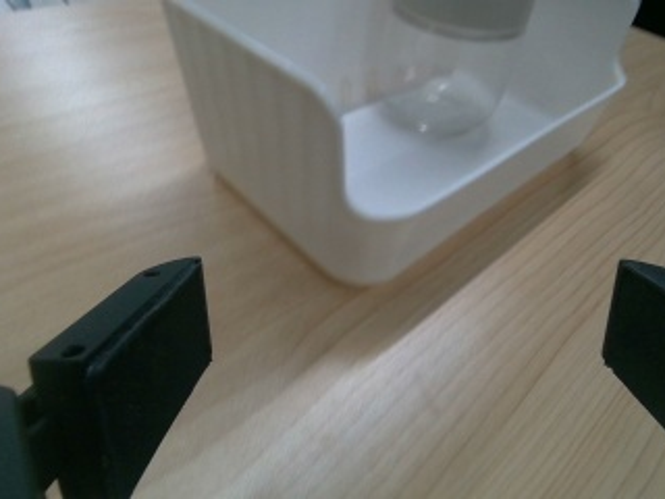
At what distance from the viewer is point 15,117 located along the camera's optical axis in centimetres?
27.7

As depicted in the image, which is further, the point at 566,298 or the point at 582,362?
the point at 566,298

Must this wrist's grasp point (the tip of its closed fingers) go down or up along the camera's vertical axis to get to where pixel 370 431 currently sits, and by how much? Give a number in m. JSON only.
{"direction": "down", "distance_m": 0.056}

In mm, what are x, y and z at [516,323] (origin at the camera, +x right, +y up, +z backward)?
(80, -32, -191)

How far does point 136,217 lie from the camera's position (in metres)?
0.23

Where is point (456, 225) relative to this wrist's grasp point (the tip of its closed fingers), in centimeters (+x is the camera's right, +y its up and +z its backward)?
(3.8, 1.9, -9.2)

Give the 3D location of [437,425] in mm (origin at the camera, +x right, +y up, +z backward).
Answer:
(38, -63, -159)

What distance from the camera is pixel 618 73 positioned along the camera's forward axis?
0.826ft

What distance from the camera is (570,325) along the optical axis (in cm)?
19.1

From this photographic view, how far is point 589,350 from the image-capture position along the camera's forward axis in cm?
18.3

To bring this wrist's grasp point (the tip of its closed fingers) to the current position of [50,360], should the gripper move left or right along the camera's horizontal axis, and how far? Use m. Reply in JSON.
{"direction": "left", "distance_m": 0.054}

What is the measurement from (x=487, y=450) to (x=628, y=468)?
0.05m

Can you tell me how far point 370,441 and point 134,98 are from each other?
0.26 metres

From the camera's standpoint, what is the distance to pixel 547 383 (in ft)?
0.56

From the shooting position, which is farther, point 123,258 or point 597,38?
point 597,38

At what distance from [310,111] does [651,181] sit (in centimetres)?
24.9

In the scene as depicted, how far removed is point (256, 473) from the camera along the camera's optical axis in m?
0.15

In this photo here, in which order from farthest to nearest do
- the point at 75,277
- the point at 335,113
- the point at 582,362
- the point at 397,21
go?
1. the point at 397,21
2. the point at 75,277
3. the point at 582,362
4. the point at 335,113

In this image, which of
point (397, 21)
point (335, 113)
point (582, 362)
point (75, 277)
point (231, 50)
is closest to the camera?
point (335, 113)

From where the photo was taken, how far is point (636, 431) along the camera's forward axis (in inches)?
6.27

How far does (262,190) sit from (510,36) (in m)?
0.15

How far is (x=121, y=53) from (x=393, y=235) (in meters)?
0.28

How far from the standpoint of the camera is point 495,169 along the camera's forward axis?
18.5 cm

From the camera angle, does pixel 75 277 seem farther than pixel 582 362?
Yes

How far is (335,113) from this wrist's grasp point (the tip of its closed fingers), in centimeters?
5.3

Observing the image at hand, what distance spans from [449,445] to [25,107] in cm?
30.2

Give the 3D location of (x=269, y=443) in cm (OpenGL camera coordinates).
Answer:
(-2.1, -6.6, -15.4)
